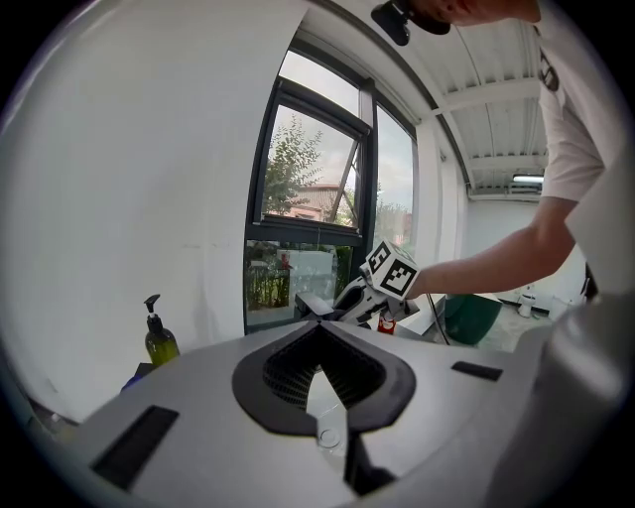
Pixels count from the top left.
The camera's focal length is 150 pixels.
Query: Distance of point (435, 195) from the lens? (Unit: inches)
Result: 47.3
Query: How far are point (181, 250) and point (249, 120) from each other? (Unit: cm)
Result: 38.8
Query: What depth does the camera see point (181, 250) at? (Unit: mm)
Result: 286
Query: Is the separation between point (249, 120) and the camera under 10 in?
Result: no
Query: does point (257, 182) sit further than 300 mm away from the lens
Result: yes
